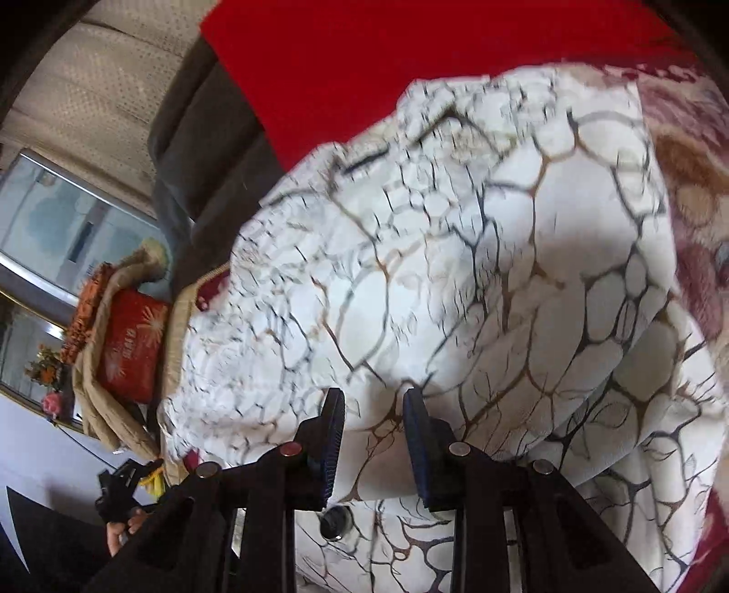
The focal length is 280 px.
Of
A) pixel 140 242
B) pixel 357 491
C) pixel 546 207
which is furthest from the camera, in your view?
pixel 140 242

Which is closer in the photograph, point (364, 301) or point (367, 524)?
point (367, 524)

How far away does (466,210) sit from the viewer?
15.2cm

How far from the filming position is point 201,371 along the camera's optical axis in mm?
307

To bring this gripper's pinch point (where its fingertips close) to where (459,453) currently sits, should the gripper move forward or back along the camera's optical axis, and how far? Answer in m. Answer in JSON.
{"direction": "back", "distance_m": 0.055}

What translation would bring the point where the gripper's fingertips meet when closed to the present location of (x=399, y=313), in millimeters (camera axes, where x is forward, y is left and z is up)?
(31, -16, 41)

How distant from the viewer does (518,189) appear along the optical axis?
118 mm

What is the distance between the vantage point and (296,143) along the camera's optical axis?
0.368 m

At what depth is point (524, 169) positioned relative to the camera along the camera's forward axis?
114 mm

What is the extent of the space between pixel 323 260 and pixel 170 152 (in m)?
0.738

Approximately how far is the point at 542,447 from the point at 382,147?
0.295 m

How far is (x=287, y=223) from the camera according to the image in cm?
27.1

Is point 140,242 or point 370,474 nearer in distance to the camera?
point 370,474

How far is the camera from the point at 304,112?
1.100ft

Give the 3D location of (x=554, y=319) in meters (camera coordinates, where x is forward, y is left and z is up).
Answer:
(0.092, -0.072, 0.001)

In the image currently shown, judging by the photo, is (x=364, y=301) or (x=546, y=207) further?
(x=364, y=301)

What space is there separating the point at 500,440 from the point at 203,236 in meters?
0.753

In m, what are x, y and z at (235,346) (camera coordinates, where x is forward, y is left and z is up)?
(0.274, 0.142, -0.028)

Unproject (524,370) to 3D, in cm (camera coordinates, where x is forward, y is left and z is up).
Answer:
(9.9, -6.2, -2.0)

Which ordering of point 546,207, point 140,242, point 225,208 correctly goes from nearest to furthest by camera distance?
point 546,207, point 225,208, point 140,242

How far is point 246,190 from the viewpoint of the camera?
45.9 centimetres

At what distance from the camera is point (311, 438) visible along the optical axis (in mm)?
89

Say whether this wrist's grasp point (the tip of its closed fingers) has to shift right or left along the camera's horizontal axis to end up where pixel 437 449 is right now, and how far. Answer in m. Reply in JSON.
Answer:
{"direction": "right", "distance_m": 0.020}

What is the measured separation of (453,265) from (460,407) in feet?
0.252

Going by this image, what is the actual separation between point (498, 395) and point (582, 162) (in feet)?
0.363

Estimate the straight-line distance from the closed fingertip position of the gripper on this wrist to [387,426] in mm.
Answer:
21

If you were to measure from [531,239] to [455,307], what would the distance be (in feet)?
0.170
